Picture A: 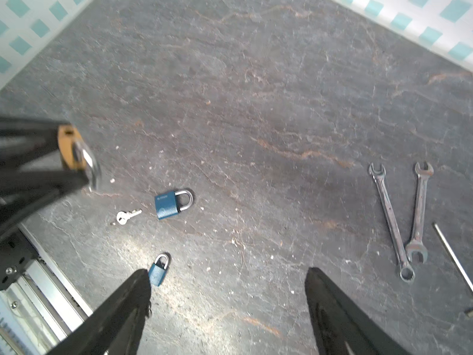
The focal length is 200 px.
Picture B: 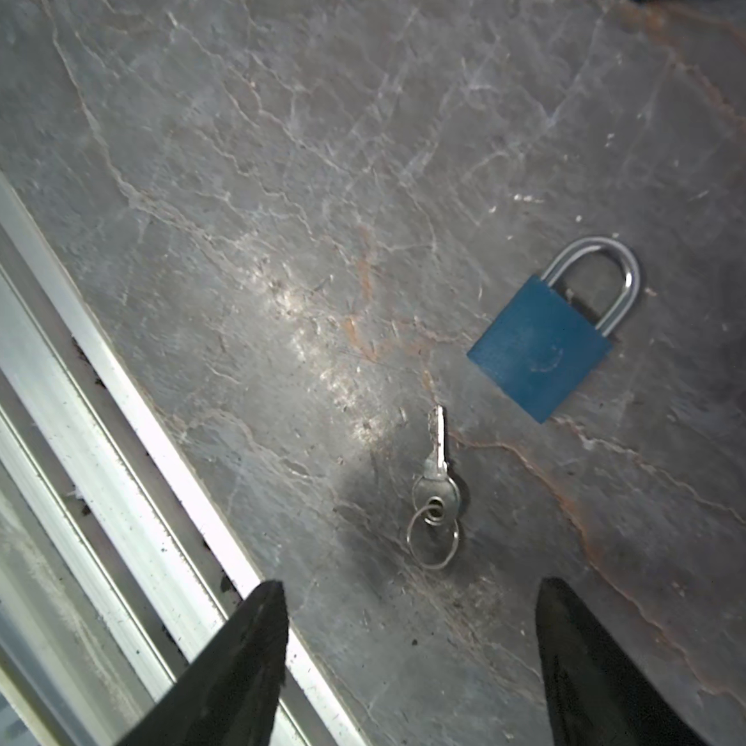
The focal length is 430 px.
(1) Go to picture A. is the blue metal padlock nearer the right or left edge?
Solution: left
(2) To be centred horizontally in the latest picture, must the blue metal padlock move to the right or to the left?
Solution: left
